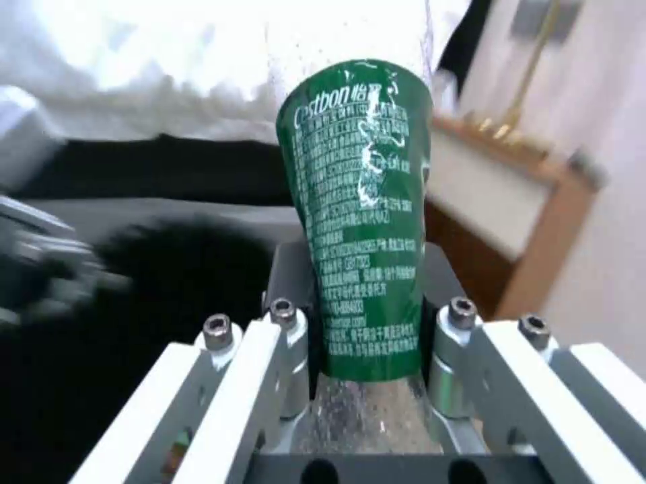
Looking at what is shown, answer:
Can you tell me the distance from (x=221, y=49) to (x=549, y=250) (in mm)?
861

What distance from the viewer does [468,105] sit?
119.7cm

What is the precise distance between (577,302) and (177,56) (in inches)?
44.87

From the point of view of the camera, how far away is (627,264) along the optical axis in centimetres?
87.2

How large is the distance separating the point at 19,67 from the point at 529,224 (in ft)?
3.151

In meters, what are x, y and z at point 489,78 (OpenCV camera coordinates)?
(0.581, -0.432, 1.138)

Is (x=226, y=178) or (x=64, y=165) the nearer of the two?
(x=64, y=165)

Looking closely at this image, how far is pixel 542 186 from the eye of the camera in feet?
2.387

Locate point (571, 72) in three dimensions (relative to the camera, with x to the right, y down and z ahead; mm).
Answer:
(733, -378, 958)

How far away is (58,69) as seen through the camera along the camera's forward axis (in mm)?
469

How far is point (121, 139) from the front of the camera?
56.3 centimetres

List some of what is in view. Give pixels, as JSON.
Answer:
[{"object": "label", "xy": [360, 208]}]

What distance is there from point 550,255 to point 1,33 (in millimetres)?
1139

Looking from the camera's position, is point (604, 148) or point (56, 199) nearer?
point (56, 199)

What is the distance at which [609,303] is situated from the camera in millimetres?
900

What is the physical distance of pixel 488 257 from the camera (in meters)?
0.933

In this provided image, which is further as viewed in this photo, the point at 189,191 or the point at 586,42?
the point at 586,42

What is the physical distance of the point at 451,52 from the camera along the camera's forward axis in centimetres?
114.9
